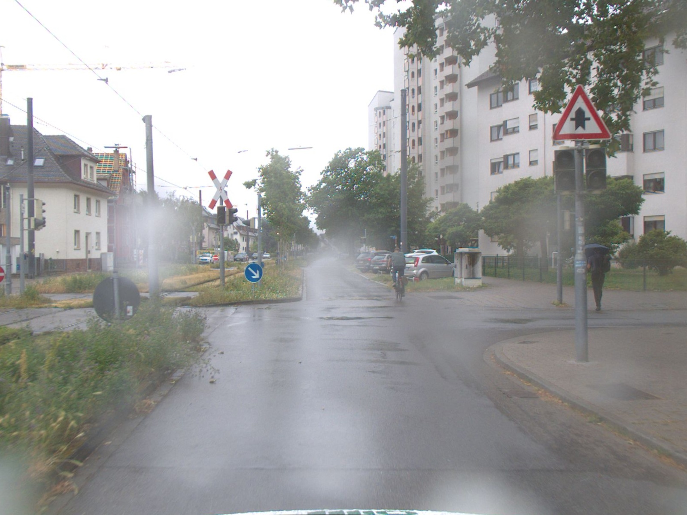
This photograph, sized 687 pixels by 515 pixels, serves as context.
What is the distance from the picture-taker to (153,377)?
7879 millimetres

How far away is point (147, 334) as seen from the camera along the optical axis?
872 cm

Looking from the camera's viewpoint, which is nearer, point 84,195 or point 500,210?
point 500,210

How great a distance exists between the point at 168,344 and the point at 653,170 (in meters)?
45.9

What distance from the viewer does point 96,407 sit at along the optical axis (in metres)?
5.77

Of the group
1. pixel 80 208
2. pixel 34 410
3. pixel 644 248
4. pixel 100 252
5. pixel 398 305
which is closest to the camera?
pixel 34 410

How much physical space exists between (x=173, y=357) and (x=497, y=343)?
5.91 m

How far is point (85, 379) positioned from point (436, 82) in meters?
6.40

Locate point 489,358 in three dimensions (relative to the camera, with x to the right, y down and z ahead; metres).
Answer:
(2.21, 1.45, 10.56)

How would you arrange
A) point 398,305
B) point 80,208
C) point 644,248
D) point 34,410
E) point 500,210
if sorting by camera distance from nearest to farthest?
point 34,410 → point 398,305 → point 644,248 → point 500,210 → point 80,208

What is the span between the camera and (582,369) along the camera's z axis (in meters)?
9.12

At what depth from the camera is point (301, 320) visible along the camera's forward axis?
72.1 feet

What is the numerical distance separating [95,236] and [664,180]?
148ft

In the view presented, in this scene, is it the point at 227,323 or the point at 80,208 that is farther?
the point at 80,208

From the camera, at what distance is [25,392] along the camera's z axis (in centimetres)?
553

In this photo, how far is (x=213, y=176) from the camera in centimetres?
2258

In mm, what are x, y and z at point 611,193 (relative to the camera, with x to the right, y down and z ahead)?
(11867, -2698, 31060)

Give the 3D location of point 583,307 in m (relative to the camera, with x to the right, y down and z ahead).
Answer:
(7.22, 1.44, 21.09)

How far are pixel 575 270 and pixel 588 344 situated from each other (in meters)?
22.7

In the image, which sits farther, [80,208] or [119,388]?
[80,208]

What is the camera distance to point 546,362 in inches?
377

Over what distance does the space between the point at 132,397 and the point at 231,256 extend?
1604 cm

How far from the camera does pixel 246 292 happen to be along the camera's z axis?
21.5 m
